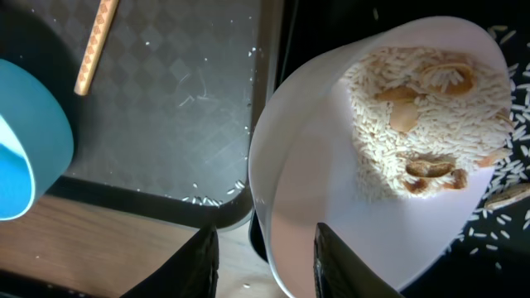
1. After a quarter turn to the right, which edge would the blue bowl at (36,131) be closer to, the top or bottom?
top
2. Camera's-eye view: which sideways move, right or left, would risk hitting the chopstick at (102,32)?
left
